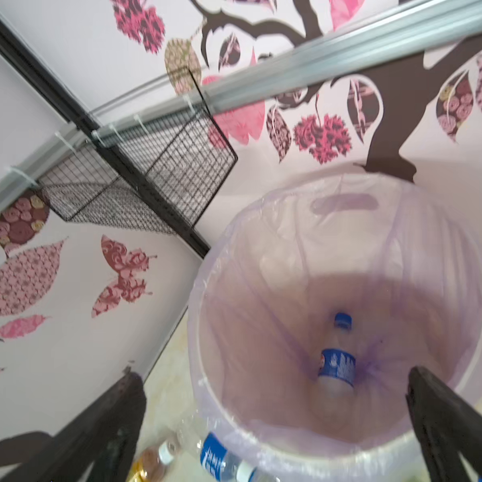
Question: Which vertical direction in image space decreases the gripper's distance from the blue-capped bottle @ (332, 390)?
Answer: down

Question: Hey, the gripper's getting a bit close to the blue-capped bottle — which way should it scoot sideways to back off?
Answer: left

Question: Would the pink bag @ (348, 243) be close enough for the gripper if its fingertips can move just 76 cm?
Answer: Yep

